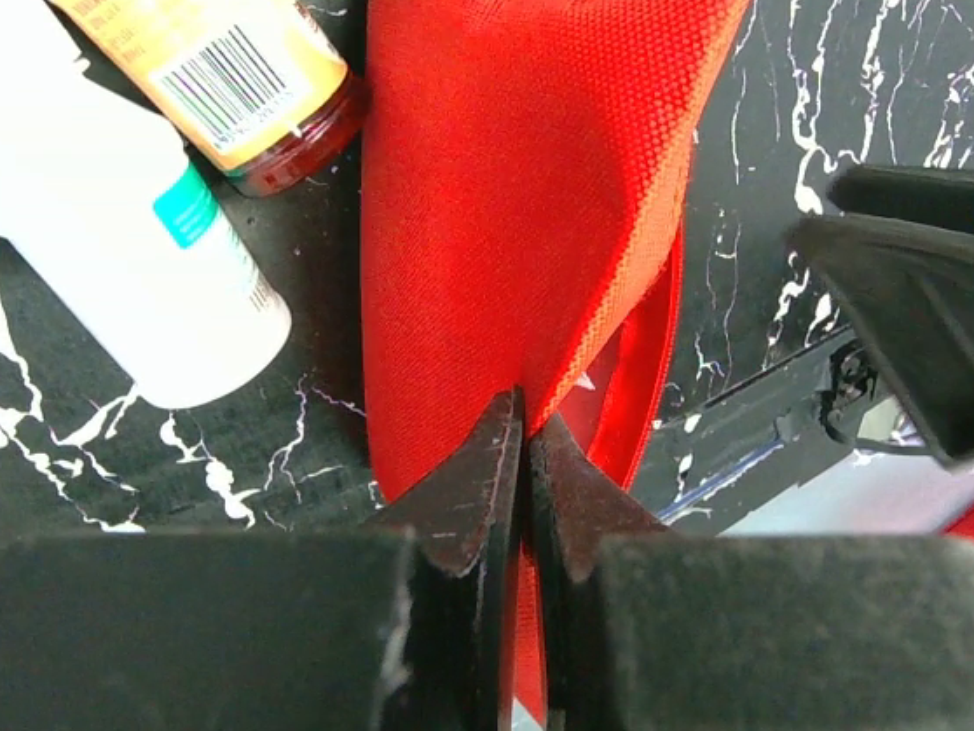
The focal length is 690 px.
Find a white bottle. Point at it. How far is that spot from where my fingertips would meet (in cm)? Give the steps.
Where the fingertips would meet: at (525, 407), depth ≈ 14.9 cm
White bottle: at (98, 198), depth ≈ 14.8 cm
Ahead = object depth - fingertip depth = 14.8 - 14.9 = -0.1 cm
Right of the fingertips ≈ -9.4 cm
Down from the fingertips ≈ -4.6 cm
Total distance = √(ahead² + right² + down²) = √((-0.1)² + (-9.4)² + (-4.6)²) = 10.5 cm
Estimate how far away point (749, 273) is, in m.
0.361
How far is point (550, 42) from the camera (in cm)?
12.3
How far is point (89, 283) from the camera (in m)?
0.157
